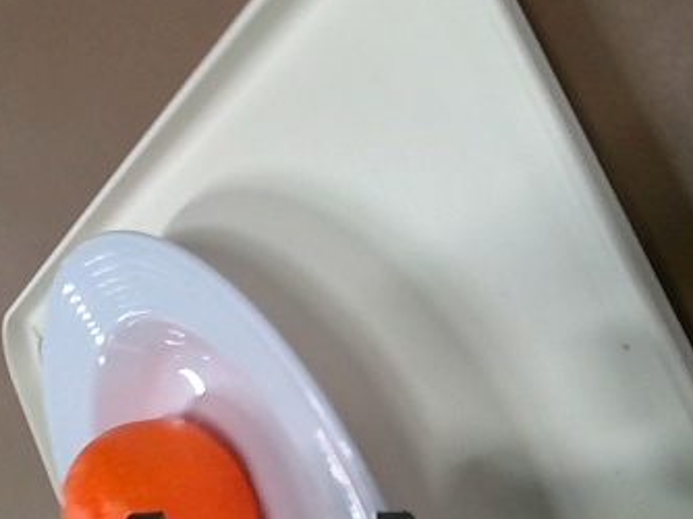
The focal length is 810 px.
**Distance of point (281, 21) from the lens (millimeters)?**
Its depth is about 215 mm.

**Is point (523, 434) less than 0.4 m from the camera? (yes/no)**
yes

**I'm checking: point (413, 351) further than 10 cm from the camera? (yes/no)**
yes

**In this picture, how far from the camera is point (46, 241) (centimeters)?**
Point (46, 241) sits about 39.8 cm away.

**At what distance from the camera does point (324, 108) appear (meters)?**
Roughly 0.216 m from the viewpoint.

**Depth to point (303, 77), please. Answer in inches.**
Roughly 8.6 in from the viewpoint.

